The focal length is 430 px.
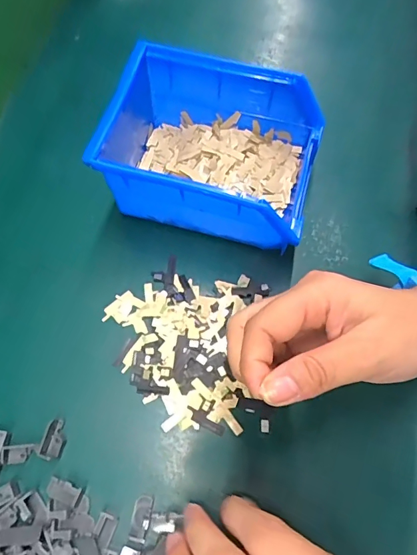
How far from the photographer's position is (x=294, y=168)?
12.59 inches

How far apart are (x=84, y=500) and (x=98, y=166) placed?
0.640 feet

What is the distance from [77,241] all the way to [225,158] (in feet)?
0.408

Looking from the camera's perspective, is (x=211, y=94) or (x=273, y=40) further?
(x=273, y=40)

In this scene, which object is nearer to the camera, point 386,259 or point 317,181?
point 386,259

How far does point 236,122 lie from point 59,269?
0.170 meters

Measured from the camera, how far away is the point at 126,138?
1.102ft

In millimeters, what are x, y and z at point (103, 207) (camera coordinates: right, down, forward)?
(-79, -52, 321)

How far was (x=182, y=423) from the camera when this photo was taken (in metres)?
0.262

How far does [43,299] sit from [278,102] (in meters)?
0.217

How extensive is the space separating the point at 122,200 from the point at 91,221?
0.034 metres

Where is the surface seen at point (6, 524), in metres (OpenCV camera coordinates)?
(-0.110, 0.134, 0.232)

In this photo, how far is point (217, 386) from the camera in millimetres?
268

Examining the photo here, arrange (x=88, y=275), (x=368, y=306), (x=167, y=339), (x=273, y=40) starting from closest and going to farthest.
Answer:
(x=368, y=306) → (x=167, y=339) → (x=88, y=275) → (x=273, y=40)

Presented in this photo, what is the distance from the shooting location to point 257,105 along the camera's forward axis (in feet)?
1.017

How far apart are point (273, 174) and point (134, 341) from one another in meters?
0.156

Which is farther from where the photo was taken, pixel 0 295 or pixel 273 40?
pixel 273 40

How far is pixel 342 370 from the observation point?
195mm

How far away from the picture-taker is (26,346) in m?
0.293

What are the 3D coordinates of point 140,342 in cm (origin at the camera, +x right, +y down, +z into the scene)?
(-4.5, 4.3, 28.3)

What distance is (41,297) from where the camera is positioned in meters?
0.301

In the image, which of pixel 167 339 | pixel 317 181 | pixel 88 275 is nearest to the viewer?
pixel 167 339

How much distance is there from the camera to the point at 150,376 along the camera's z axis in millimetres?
271
